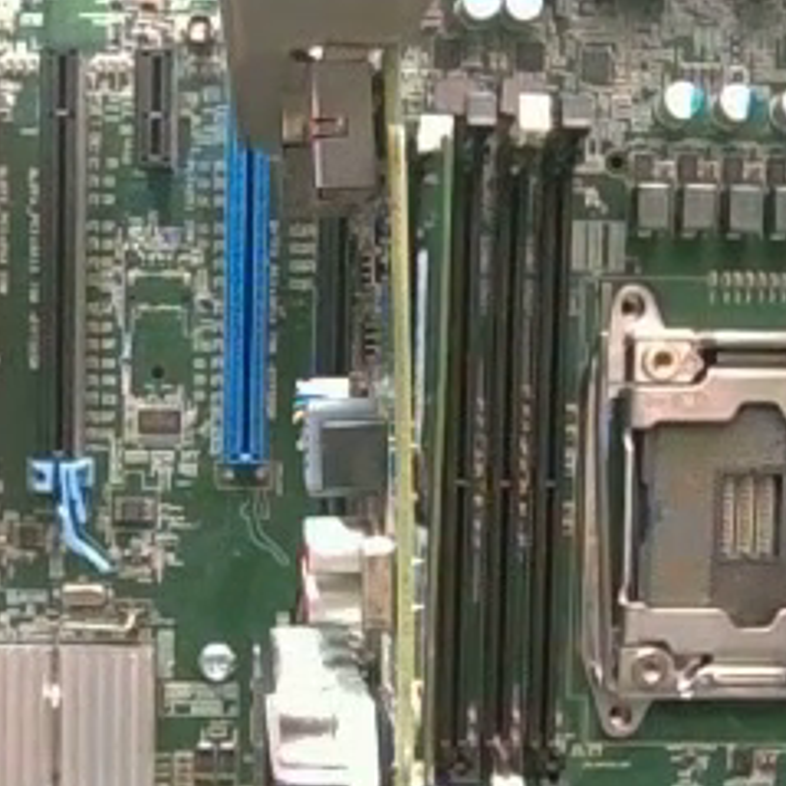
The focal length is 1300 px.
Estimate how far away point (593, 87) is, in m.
0.290
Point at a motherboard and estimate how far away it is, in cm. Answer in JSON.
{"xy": [764, 73], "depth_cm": 29.2}
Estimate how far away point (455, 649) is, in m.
0.294
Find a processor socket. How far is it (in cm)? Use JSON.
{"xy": [748, 468], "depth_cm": 29.4}
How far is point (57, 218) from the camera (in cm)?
28.5
